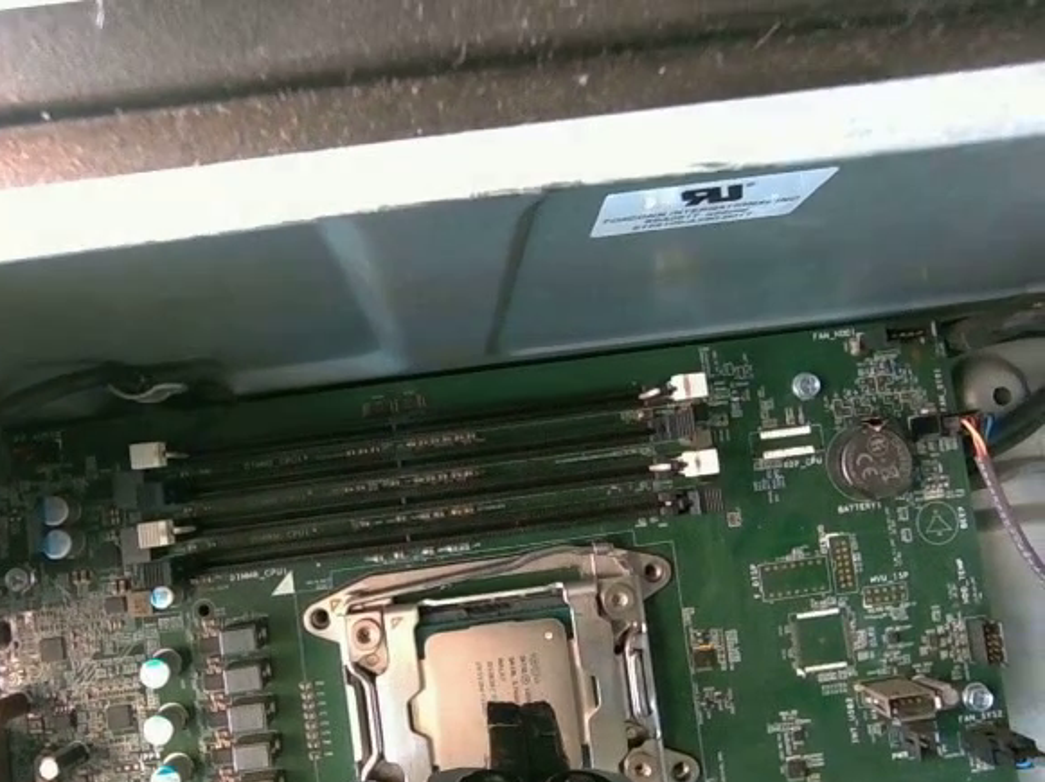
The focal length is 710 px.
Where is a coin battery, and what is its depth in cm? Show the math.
Location: (869, 461)
Endpoints: (834, 481), (908, 444)
Apparent size = sqrt((908 - 834)^2 + (481 - 444)^2) = 83 px
True size ≈ 2.3 cm
Depth = focal length * true size / apparent size = 710 * 2.3 / 83 = 19.7 cm
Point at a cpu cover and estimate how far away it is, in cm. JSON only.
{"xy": [612, 657], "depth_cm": 19.2}
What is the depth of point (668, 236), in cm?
11.0
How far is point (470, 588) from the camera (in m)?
0.198
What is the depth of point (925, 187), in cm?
10.3
